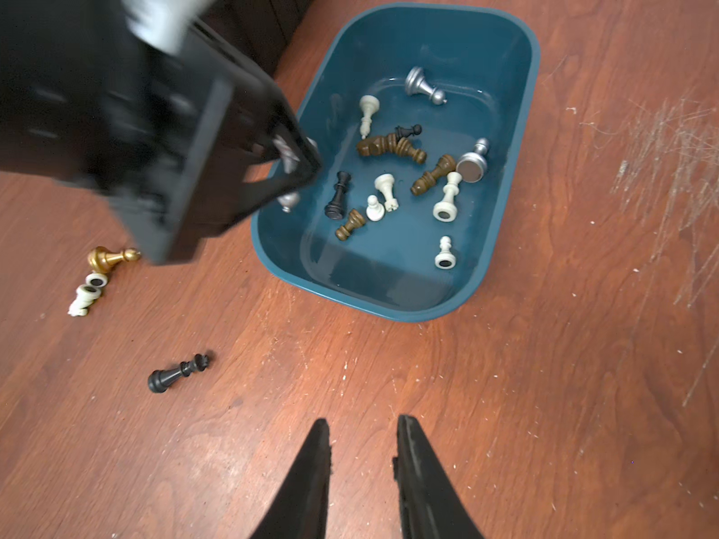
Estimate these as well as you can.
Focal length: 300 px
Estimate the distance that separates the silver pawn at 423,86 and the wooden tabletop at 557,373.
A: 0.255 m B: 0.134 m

A

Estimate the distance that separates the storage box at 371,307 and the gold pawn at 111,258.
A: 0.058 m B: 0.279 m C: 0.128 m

B

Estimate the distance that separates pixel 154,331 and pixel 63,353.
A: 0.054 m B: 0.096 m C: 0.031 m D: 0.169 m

B

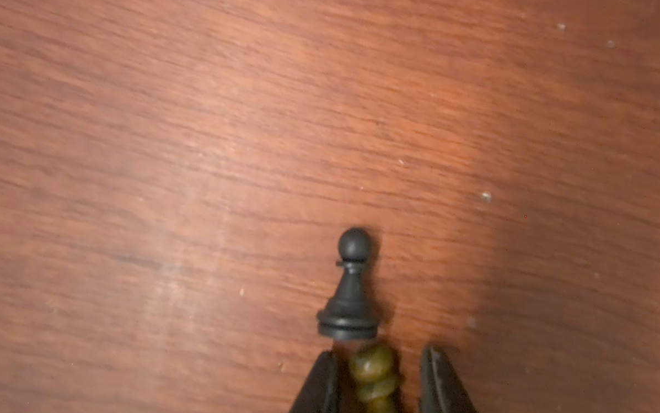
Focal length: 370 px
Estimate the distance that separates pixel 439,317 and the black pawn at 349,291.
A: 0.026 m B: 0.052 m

A

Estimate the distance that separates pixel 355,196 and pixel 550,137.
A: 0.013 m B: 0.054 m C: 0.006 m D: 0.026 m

B

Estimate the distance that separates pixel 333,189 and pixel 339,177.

0.003 m

